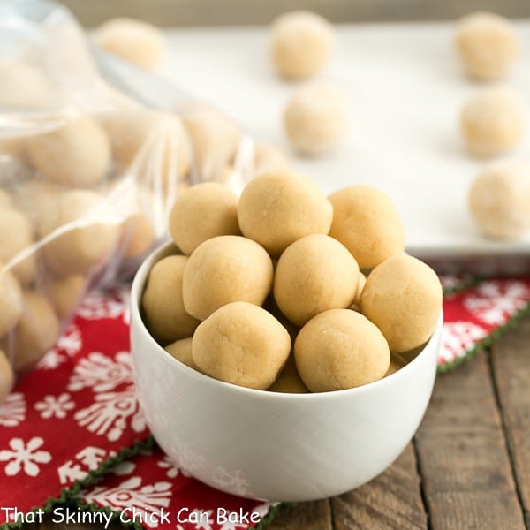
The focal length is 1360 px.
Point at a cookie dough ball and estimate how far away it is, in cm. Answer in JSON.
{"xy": [403, 301], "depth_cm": 47.9}
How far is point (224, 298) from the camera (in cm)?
47.9
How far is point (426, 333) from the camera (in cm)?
48.5
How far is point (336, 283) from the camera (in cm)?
48.1
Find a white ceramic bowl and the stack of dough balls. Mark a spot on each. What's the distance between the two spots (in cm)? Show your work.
White ceramic bowl: at (274, 422), depth ≈ 46.6 cm
Stack of dough balls: at (290, 286), depth ≈ 48.1 cm
Gap across the image ≈ 4.7 cm
Depth gap = 48.1 − 46.6 = 1.5 cm
Distance = √(gap across the image² + depth gap²) = √(4.7² + 1.5²) = 4.9 cm
